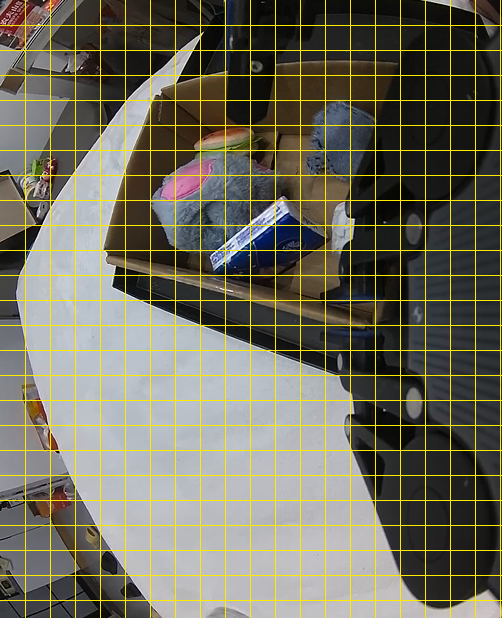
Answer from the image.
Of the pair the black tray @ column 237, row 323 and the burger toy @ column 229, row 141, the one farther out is the black tray.
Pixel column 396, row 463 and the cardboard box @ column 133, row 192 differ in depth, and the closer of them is pixel column 396, row 463.
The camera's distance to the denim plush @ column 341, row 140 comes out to 7 inches.
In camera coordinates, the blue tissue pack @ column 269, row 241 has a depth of 7 inches.
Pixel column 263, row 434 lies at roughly 10 inches from the camera.
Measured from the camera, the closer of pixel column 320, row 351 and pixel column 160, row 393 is pixel column 320, row 351.
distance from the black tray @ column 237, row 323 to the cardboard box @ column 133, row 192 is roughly 6 inches
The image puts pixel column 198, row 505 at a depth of 12 inches.
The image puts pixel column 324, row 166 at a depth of 8 inches.
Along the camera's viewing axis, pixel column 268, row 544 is 10 inches out.
